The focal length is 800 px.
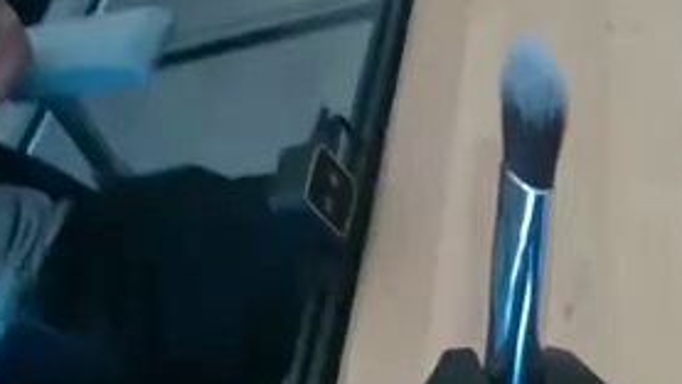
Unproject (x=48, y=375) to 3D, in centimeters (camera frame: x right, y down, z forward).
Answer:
(-27.4, 17.5, 77.5)

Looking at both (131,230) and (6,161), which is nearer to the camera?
(131,230)

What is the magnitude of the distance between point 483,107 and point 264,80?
1418 mm

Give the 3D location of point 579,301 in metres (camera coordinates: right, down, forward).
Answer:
(0.120, 0.055, 0.384)

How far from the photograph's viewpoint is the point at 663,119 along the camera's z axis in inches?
16.79

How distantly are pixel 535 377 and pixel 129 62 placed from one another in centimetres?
81.1

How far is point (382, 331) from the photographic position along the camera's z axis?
43.0 cm

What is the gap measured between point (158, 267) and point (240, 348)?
142 mm

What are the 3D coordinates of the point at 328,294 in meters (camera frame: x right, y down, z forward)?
(-0.006, 0.059, 0.456)

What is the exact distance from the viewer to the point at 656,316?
0.360 meters

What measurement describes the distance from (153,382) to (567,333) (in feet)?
1.486

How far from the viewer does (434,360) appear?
15.88 inches

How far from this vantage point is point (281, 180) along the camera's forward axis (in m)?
0.451

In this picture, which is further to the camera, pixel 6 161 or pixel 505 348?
pixel 6 161

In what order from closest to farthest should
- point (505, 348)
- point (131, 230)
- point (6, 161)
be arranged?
point (505, 348), point (131, 230), point (6, 161)

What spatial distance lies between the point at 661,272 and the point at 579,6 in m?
0.211

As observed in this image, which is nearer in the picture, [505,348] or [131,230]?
[505,348]

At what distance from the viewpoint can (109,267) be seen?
32.04 inches

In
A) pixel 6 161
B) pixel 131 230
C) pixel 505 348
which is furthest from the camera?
pixel 6 161

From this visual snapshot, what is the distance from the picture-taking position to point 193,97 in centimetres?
197.1

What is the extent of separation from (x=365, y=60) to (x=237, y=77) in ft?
4.586

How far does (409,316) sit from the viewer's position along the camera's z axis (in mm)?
428

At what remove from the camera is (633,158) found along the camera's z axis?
0.420m
